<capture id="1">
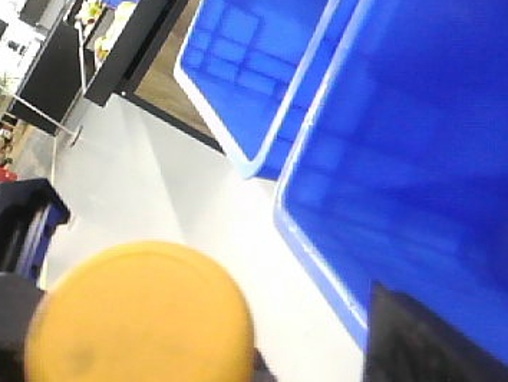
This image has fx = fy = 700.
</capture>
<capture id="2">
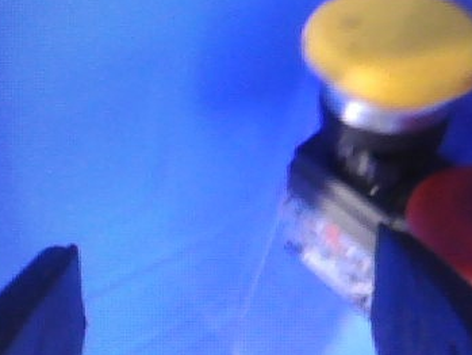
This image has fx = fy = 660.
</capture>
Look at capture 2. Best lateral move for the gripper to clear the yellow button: left.
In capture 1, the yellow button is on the left.
